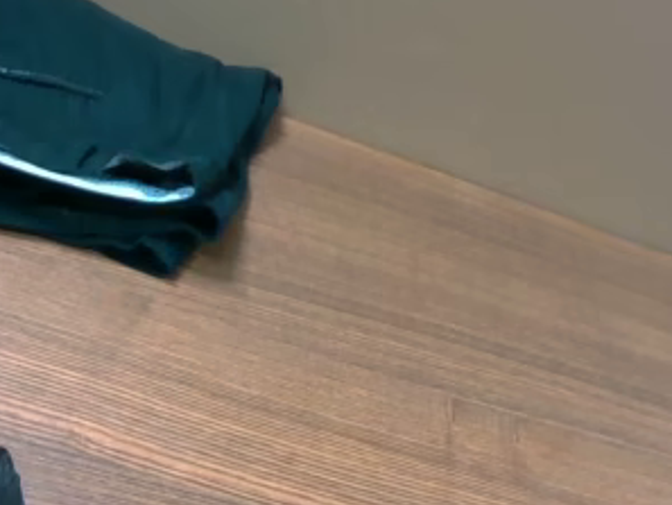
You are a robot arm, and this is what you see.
[request] How far does pixel (621, 422) lie from the point of view of this shot?
[reply] roughly 41.7 centimetres
[request] How far off is pixel (485, 195) from whoever took this picture?
[reply] roughly 61.3 centimetres
[request] Distance of pixel (598, 82) from the lens?
[reply] roughly 56.1 centimetres
[request] For my depth test, please say which of pixel (600, 467) and pixel (582, 168) is the farther object.
[reply] pixel (582, 168)
[request] Could you estimate how far pixel (521, 218) is from the camera?
[reply] roughly 60.2 centimetres
[request] Guess how far pixel (261, 503) is from the lens.
[reply] roughly 29.8 centimetres
